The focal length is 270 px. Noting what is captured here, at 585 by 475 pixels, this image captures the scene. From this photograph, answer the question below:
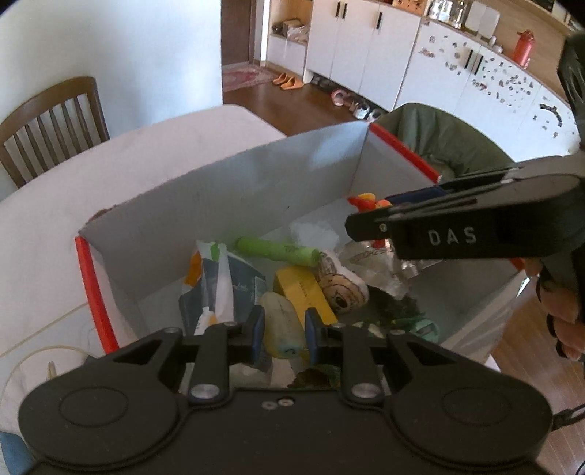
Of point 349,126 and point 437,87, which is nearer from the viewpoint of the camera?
point 349,126

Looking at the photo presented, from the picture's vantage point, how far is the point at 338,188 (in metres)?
0.305

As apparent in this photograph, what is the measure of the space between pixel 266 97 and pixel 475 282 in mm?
2245

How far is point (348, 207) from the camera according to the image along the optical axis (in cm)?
31.7

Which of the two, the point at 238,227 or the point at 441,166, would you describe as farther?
the point at 441,166

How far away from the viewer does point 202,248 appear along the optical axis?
20.2cm

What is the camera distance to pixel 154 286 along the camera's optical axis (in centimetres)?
22.7

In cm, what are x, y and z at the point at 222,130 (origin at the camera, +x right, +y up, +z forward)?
(-10.4, 18.7, 39.3)

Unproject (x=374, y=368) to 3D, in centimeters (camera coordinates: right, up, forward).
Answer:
(2.5, -3.4, 7.1)

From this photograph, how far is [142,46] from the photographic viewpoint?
2.305ft

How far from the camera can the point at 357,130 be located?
9.67 inches

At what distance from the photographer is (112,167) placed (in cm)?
32.9

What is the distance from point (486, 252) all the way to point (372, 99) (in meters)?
2.102

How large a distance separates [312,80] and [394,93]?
3.107ft

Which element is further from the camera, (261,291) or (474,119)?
(474,119)

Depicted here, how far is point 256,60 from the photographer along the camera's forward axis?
7.962ft

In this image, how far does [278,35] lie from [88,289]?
287.9cm

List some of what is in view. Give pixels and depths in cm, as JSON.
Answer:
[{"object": "green cylinder", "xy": [278, 251], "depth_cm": 23.5}, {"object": "yellow rectangular block", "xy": [302, 289], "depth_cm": 21.9}]
